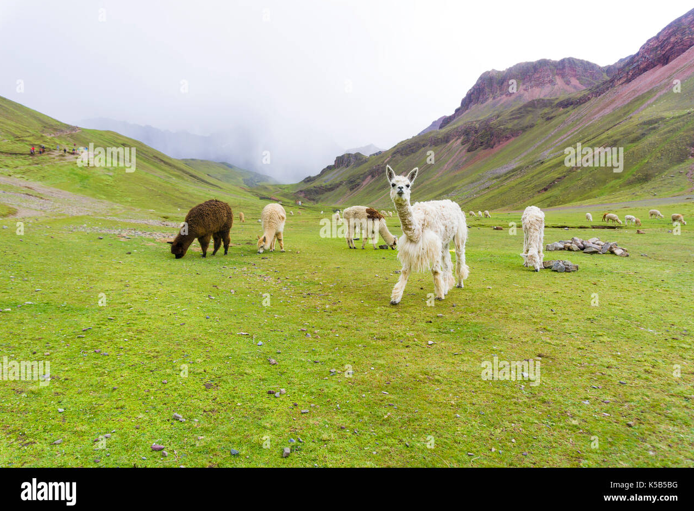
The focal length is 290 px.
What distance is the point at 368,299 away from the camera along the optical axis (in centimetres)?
976

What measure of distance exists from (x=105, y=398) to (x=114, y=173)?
7220cm

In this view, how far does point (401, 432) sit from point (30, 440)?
14.1 ft

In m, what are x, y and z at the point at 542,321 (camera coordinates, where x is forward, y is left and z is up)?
(7.50, -5.01, -1.70)

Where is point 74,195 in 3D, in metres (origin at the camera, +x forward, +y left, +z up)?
(41.50, 37.98, 8.40)

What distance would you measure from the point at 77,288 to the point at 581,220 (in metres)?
54.6

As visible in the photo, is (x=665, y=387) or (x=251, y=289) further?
(x=251, y=289)

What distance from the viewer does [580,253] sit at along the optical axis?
17.3m

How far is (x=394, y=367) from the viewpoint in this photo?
5544mm

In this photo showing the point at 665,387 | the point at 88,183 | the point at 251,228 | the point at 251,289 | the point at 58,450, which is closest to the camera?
the point at 58,450

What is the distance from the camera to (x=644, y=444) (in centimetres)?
354

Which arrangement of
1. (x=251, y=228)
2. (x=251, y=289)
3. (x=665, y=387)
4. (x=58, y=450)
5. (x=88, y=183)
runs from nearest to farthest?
1. (x=58, y=450)
2. (x=665, y=387)
3. (x=251, y=289)
4. (x=251, y=228)
5. (x=88, y=183)

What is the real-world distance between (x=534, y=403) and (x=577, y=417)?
509mm

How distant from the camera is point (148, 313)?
24.3ft

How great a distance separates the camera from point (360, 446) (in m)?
3.63

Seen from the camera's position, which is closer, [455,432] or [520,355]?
[455,432]

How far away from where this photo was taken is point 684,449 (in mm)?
3412

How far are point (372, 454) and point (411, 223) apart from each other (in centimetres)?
689

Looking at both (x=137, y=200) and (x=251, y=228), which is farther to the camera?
(x=137, y=200)

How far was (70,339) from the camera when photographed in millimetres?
5763

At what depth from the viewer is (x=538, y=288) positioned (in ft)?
34.0

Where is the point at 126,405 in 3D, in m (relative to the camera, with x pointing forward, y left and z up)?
(4.13, 3.06, -2.08)

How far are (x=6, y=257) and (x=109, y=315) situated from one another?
823 centimetres
